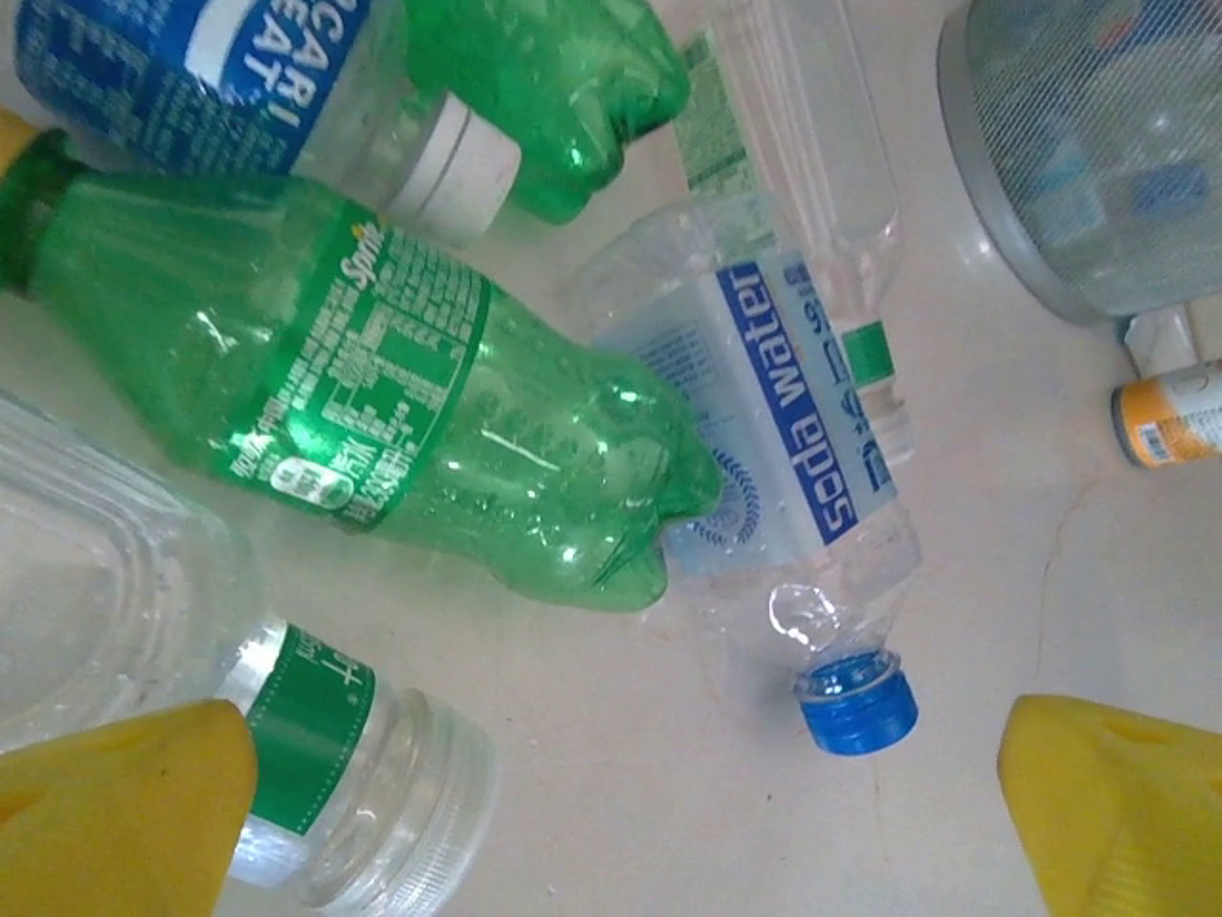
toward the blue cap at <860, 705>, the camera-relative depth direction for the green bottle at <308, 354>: farther
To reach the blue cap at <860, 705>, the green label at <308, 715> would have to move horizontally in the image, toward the right.
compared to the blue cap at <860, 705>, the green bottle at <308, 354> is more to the left in this shot.
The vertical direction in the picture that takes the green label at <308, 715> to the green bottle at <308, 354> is up.
